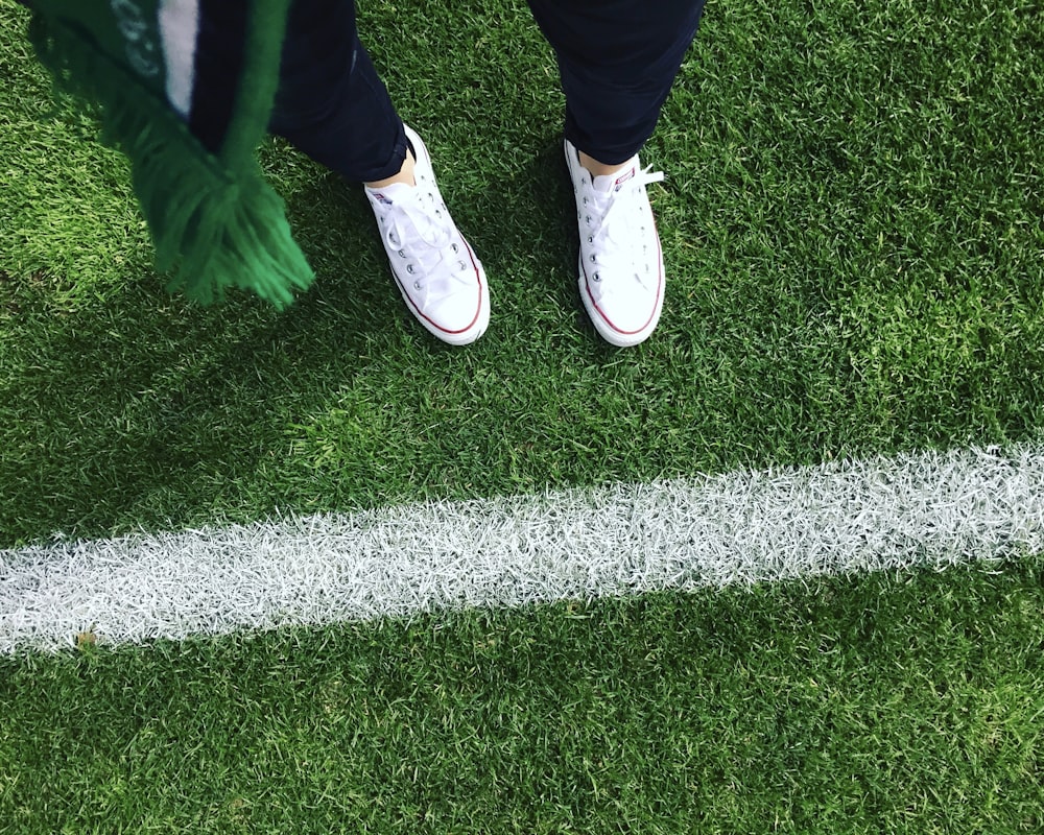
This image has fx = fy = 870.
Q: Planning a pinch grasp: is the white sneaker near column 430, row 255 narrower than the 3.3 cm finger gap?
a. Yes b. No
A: b. No
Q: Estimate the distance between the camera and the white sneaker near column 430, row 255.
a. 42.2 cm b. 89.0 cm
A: b. 89.0 cm
